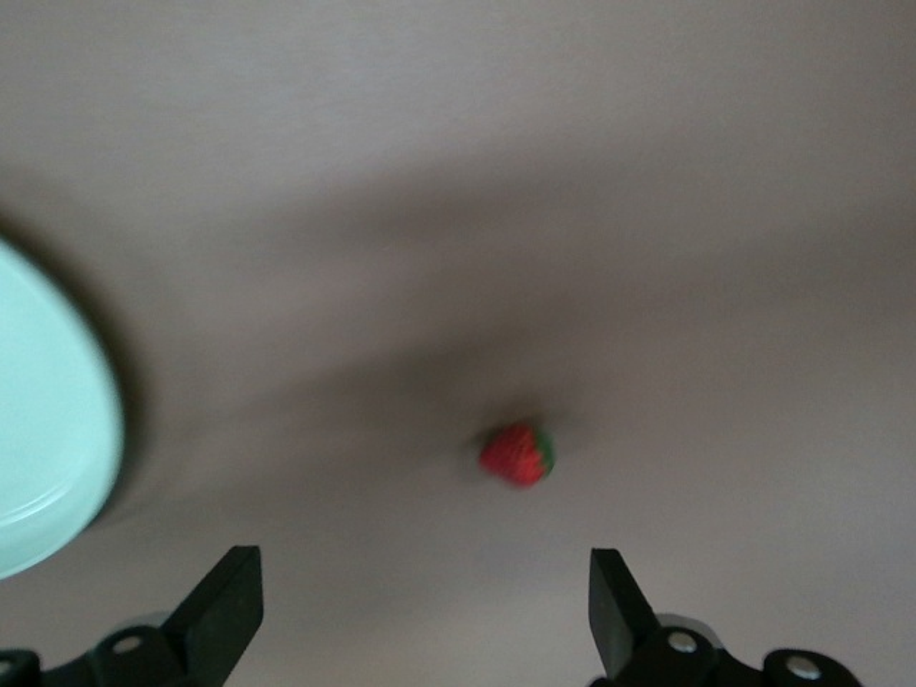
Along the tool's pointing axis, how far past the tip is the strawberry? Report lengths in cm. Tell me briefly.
Looks like 11.7 cm.
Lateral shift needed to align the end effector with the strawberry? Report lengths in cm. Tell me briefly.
3.8 cm right to line up with the strawberry.
